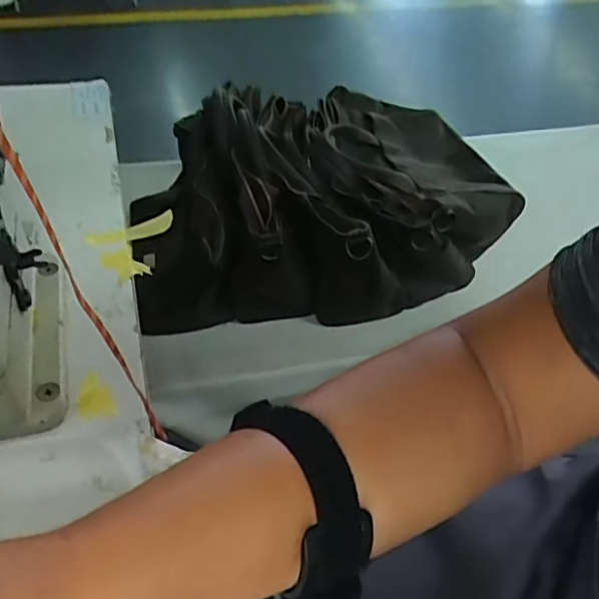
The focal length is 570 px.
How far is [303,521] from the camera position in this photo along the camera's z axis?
0.219 meters

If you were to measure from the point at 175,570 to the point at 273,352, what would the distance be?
1.717ft

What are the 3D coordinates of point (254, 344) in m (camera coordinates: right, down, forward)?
(-0.055, 0.055, 0.705)

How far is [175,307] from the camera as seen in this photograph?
68.7 cm

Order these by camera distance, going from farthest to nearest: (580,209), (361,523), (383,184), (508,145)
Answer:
(580,209), (508,145), (383,184), (361,523)

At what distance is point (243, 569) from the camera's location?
20.2 centimetres

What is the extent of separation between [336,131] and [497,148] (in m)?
0.394

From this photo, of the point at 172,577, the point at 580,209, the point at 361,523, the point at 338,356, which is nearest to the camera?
the point at 172,577

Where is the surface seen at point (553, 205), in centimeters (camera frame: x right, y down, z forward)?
(51.1, -18.8, 115.0)

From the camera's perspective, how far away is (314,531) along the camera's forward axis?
22.4cm

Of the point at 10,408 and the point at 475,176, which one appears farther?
the point at 475,176

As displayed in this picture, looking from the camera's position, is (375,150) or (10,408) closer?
(10,408)

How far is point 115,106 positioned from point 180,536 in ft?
9.323

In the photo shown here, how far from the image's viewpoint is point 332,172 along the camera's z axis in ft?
2.136

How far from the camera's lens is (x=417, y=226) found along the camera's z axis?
62.8cm

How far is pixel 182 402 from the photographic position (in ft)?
2.196

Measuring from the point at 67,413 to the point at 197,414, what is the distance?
30.0 cm

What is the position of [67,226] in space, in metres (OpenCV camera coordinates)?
(-0.208, -0.065, 0.512)

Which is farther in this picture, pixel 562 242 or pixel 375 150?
pixel 562 242

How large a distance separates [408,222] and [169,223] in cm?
26.3

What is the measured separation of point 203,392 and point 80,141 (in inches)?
12.19

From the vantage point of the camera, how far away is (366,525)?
0.238 meters

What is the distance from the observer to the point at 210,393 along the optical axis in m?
0.675
